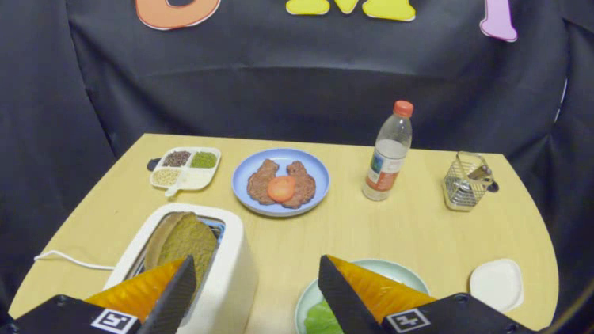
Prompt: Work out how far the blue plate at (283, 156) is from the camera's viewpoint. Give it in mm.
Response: 609 millimetres

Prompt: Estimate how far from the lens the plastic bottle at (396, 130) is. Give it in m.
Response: 0.387 metres

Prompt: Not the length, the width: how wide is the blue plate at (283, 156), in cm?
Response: 20.5 centimetres

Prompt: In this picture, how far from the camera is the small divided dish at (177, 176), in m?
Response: 0.561 metres

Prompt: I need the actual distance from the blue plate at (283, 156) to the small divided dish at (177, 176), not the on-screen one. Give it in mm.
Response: 253 millimetres

